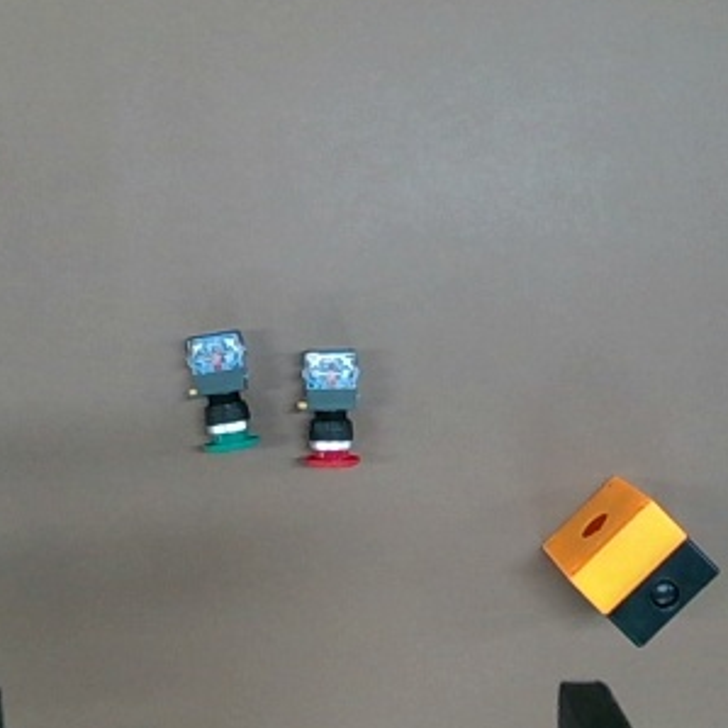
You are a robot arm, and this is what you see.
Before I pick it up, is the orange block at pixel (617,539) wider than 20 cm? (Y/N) N.
